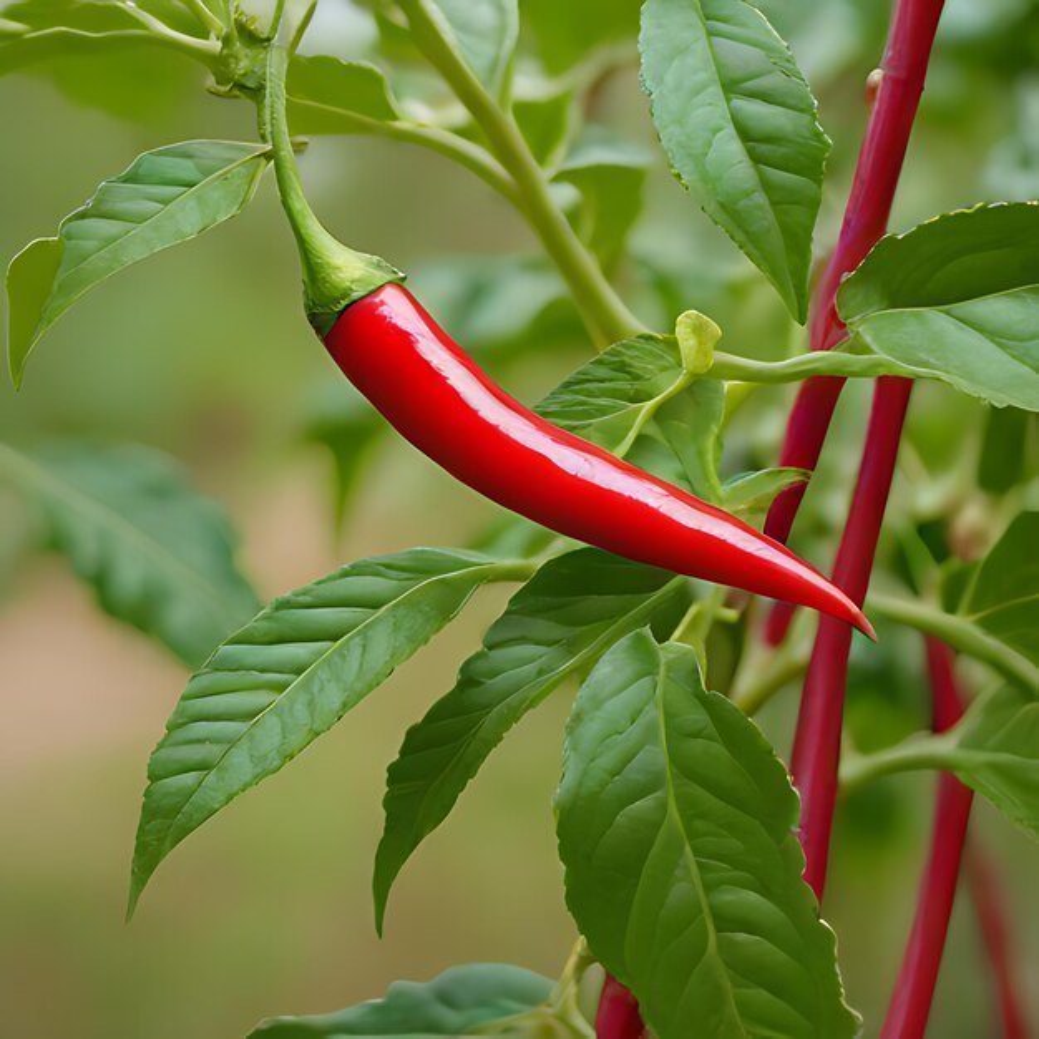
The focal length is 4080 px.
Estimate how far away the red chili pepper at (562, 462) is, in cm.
56.1
